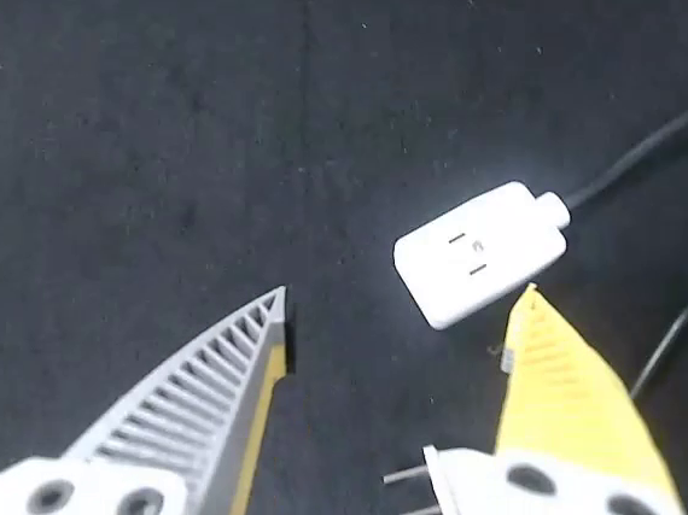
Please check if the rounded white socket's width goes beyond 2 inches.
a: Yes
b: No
b
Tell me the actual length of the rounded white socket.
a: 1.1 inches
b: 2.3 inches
b
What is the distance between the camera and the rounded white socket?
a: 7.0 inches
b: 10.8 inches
a
